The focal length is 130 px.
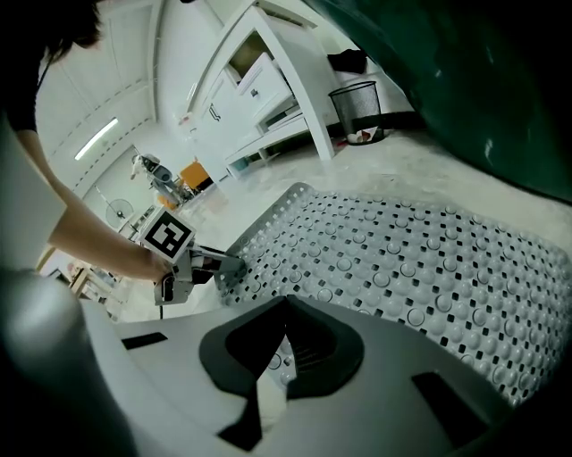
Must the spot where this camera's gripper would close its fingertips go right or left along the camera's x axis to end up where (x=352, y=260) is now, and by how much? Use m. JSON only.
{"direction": "right", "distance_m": 0.104}

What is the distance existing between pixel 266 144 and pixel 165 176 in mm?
2923

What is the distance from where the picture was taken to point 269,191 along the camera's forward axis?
0.555 metres

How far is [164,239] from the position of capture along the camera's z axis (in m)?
0.158

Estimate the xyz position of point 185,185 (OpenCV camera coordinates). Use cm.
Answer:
(-196.6, -89.7, 218.8)

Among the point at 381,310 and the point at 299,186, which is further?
the point at 299,186

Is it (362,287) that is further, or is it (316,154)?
(316,154)

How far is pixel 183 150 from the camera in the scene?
2736 mm

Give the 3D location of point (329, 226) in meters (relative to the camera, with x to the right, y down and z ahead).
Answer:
(0.082, -0.010, 0.257)

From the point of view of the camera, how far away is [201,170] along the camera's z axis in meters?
2.132

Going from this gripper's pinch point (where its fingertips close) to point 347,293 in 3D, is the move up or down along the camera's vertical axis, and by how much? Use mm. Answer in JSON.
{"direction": "down", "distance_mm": 28}

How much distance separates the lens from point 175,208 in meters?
2.719

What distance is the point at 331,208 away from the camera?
291 mm

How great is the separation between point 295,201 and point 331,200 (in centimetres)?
9.6

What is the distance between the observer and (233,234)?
425 mm

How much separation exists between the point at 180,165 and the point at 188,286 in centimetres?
441.4

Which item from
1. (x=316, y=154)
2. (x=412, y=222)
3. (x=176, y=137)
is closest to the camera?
(x=412, y=222)

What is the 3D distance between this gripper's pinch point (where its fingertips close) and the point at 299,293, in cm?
9.4

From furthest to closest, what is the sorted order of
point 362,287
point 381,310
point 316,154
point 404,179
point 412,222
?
point 316,154 > point 404,179 > point 412,222 > point 362,287 > point 381,310

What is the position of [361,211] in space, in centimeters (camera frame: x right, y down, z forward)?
(14.5, -3.8, 24.3)

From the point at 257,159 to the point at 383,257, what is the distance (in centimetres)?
176.5

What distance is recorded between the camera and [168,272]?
180mm

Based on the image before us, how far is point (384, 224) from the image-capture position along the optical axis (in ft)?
0.656

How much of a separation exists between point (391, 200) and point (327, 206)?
0.444 feet

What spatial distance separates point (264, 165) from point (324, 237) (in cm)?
103.8

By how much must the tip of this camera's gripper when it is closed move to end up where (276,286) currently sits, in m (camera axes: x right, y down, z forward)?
(-0.010, 0.038, 0.108)

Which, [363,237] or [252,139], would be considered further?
[252,139]
